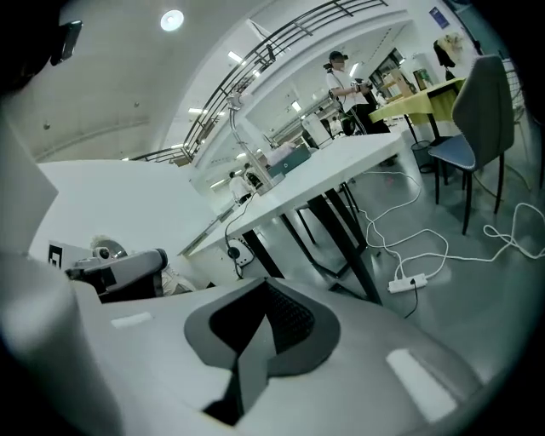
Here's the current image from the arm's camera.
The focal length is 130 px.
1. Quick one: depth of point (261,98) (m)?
2.360
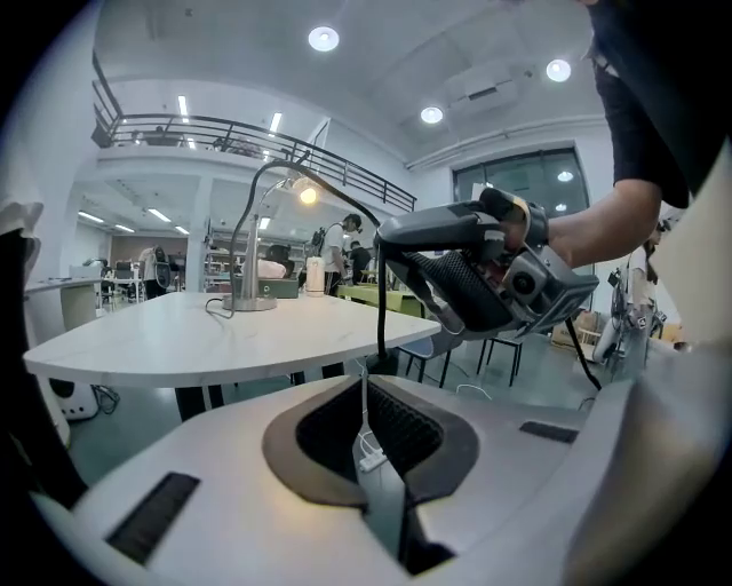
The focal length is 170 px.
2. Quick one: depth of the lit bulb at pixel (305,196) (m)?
0.490
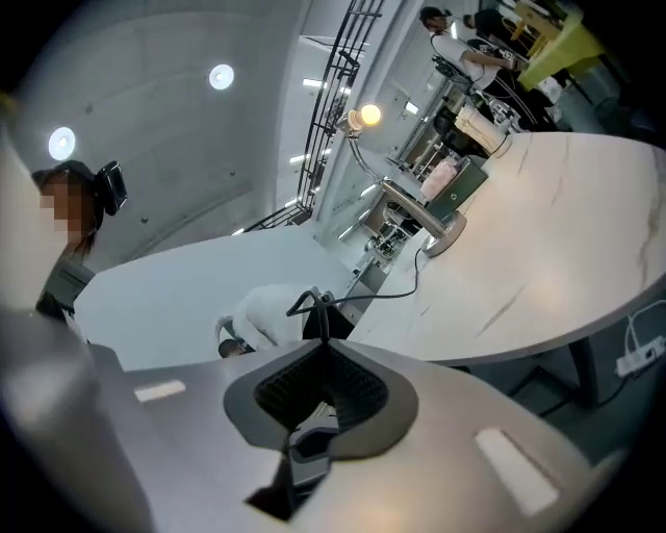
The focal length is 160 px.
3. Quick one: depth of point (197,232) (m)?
4.971
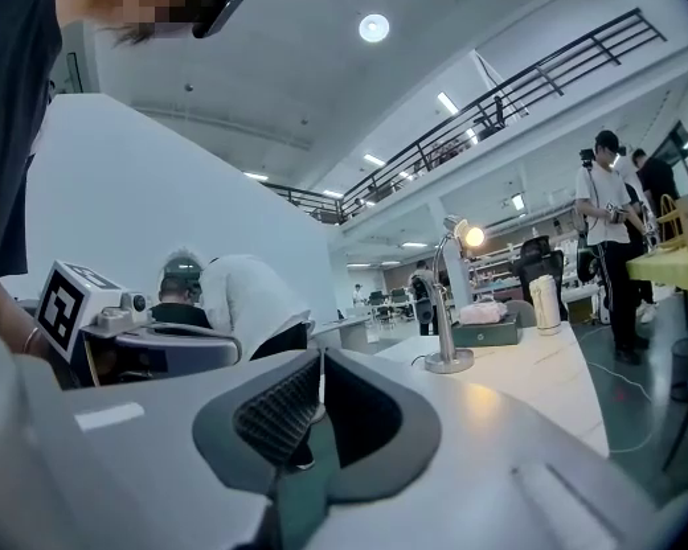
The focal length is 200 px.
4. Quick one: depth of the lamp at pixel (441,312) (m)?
0.584
